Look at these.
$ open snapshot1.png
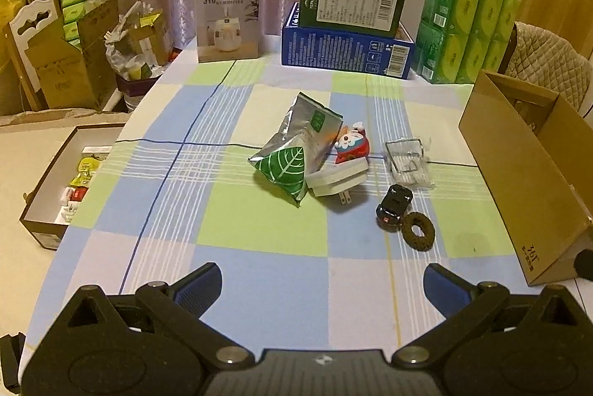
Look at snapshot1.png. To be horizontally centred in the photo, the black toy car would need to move left.
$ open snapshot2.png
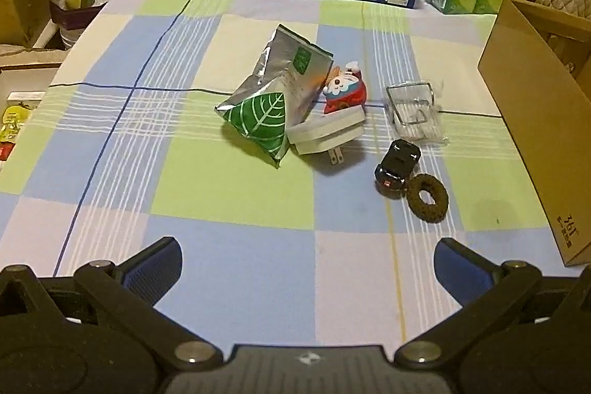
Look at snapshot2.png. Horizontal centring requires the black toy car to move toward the left.
